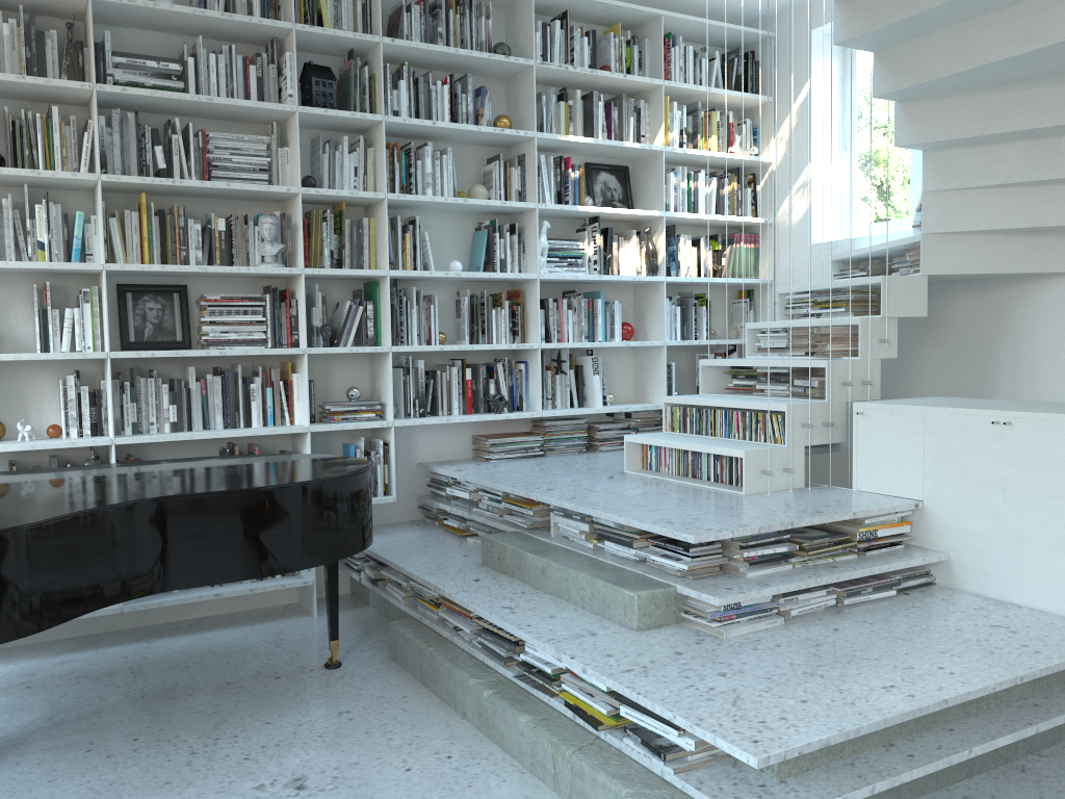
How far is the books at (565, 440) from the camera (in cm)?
523.9
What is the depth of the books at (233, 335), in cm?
432.1
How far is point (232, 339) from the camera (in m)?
4.324
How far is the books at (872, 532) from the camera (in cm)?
351.5
